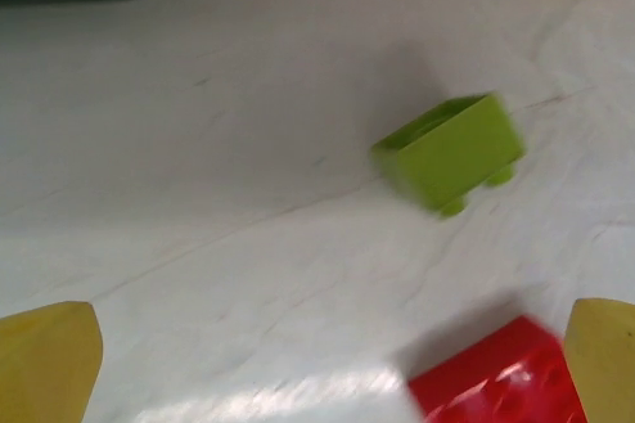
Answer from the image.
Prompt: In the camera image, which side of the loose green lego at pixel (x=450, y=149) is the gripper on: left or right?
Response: Left.

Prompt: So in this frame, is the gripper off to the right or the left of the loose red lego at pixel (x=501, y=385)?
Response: Left.

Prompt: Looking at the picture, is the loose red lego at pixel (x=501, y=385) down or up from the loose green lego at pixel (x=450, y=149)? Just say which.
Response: Down.

